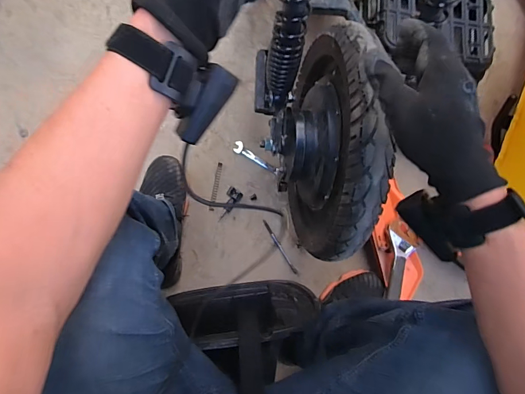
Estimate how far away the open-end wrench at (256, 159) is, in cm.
78.8
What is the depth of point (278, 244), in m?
0.773
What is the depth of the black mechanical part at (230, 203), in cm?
76.3
